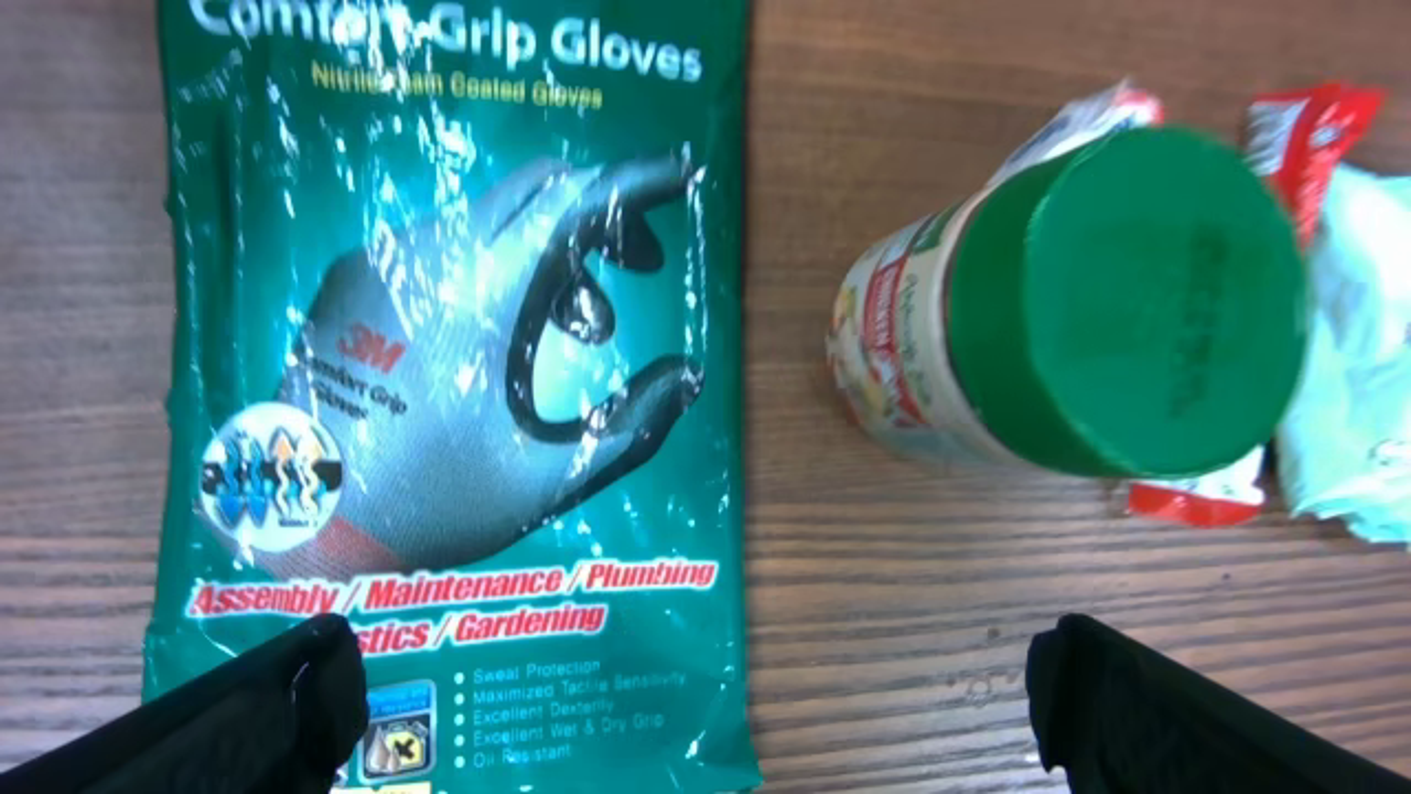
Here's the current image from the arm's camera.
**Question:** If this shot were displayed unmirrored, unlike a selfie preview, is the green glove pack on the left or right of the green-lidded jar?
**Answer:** Left.

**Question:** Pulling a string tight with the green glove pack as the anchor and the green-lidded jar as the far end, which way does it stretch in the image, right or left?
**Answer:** Right.

